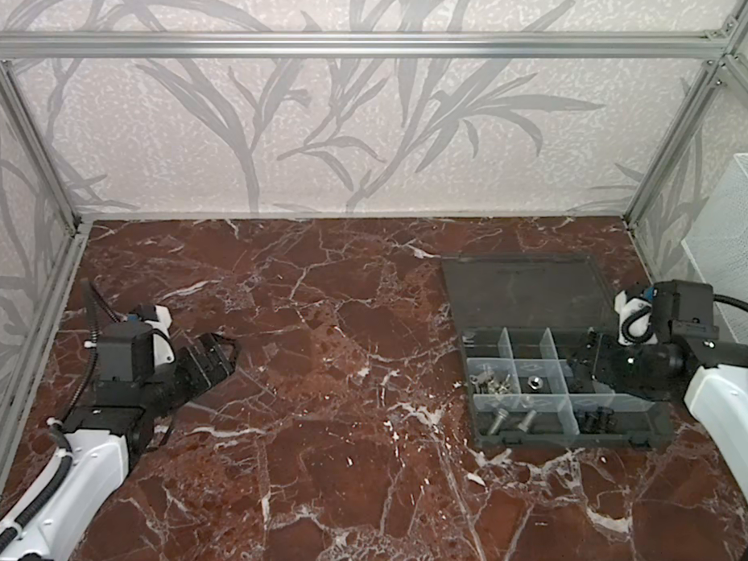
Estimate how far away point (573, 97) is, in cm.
106.9
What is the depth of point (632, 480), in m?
0.890
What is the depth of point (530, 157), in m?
1.174
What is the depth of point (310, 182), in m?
1.221
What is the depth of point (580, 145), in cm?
115.2
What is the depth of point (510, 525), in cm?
84.8
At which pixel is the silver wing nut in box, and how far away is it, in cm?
(485, 381), 96.2 cm
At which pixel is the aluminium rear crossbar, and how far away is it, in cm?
(718, 44), 95.7 cm
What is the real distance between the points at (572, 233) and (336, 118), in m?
0.535
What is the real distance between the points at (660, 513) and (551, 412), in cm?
19.8
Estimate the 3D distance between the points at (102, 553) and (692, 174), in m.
1.174
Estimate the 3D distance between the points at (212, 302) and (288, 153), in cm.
32.7
